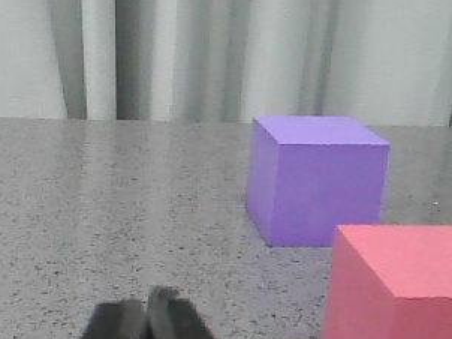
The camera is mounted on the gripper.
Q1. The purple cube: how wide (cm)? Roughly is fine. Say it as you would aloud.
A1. eight centimetres

